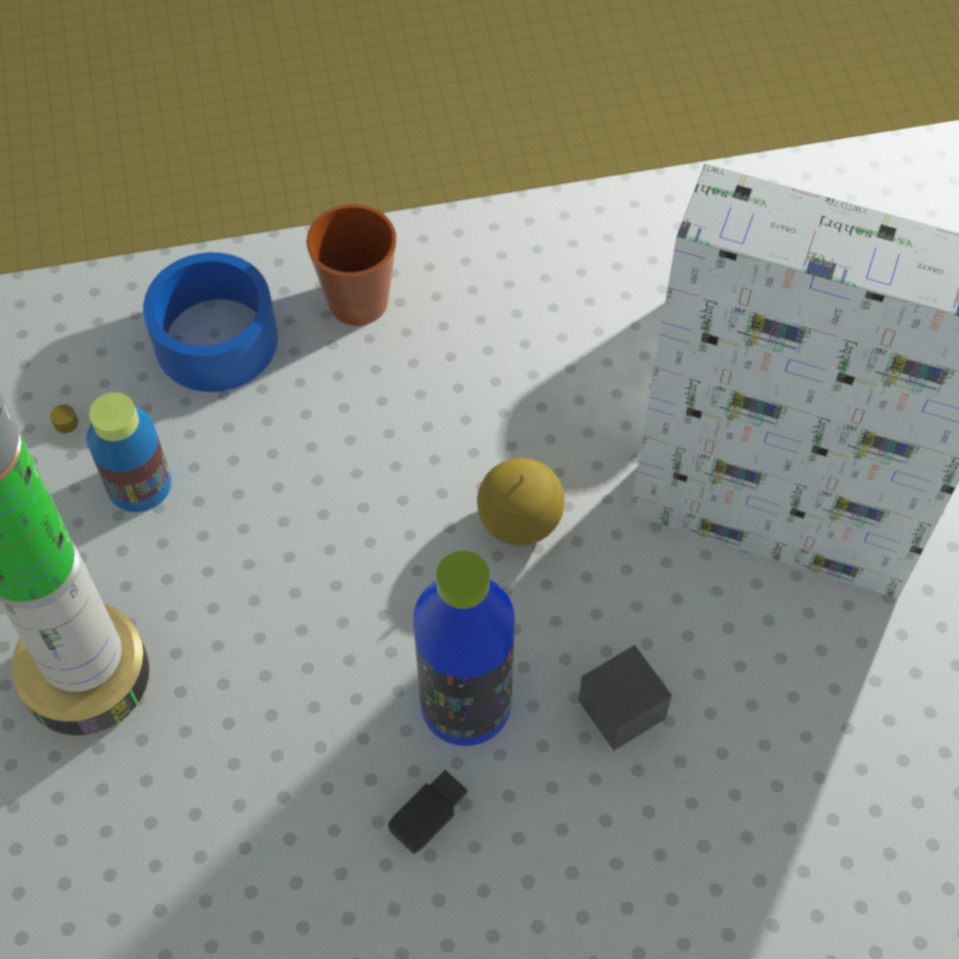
depth of the cap at pixel (63, 418) relative to the box at pixel (805, 381), how much more
Use a full sentence. -> How much farther the cap at pixel (63, 418) is than the box at pixel (805, 381) from the camera: 0.231 meters.
the depth at the surface at (880, 506)? Use a full sentence. -> The surface at (880, 506) appears at a camera distance of 1.013 meters.
please estimate depth for the cube at pixel (624, 697)
Use a full sentence. -> Measured from the camera, the cube at pixel (624, 697) is 1.022 meters away.
How distant is the surface at (880, 506) from the surface at (666, 236)? Use a full sentence. -> The distance of the surface at (666, 236) from the surface at (880, 506) is about 0.339 meters.
Between the surface at (35, 52) and the surface at (479, 722), which is at greater depth? Use a full sentence. -> Seen from the camera, of the surface at (35, 52) and the surface at (479, 722) the further one is the surface at (35, 52).
Depth-wise, the surface at (125, 112) or the surface at (102, 695): which comes first? Use a full sentence. -> The surface at (125, 112) and the surface at (102, 695) differ in depth, and the closer of them is the surface at (102, 695).
